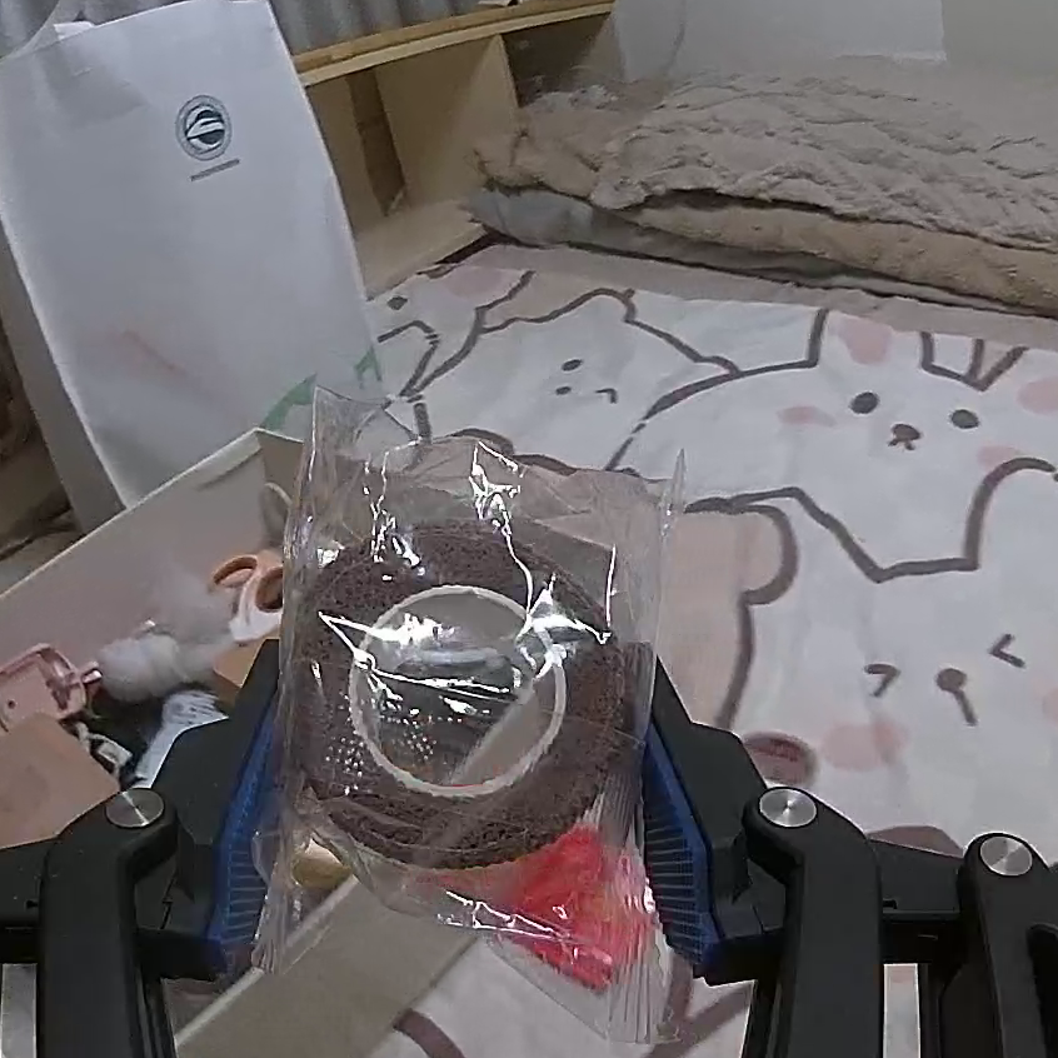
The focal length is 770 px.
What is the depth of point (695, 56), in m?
1.121
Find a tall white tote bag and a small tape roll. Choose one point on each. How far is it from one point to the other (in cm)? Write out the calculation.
Tall white tote bag: at (150, 176), depth ≈ 43.8 cm
Small tape roll: at (428, 826), depth ≈ 8.2 cm
Gap in the image plane ≈ 29.5 cm
Depth gap = 43.8 - 8.2 = 35.6 cm
Total distance = √(gap in the image plane² + depth gap²) = √(29.5² + 35.6²) = 46.2 cm
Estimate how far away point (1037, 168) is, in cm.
59.7
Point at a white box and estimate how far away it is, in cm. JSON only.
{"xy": [289, 1034], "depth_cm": 19.9}
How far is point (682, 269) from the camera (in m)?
0.826
